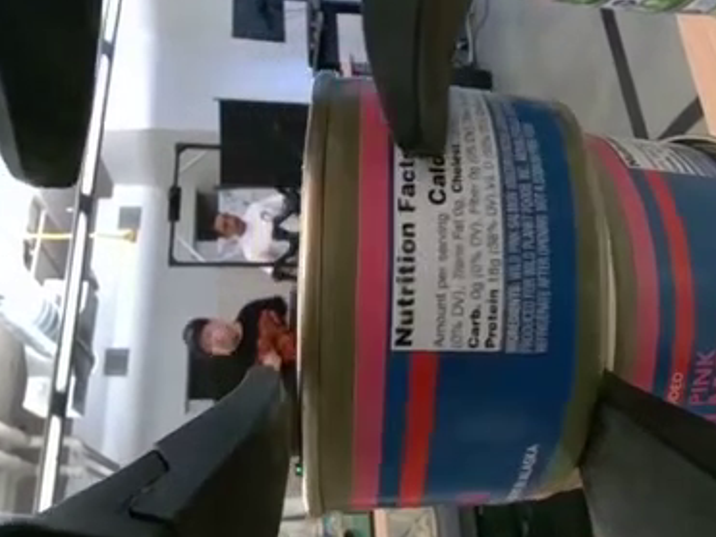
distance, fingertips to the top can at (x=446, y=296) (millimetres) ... 24
